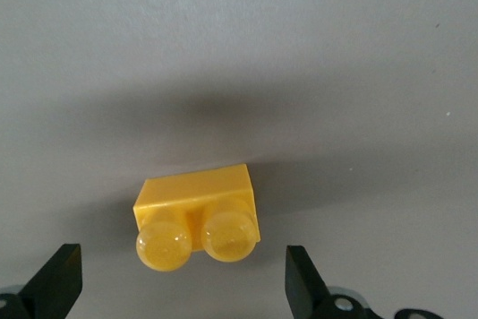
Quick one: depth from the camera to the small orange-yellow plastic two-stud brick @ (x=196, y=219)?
Roughly 0.179 metres.

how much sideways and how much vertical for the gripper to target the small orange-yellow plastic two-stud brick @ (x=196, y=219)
Right: 0.005 metres, then up: 0.011 metres.

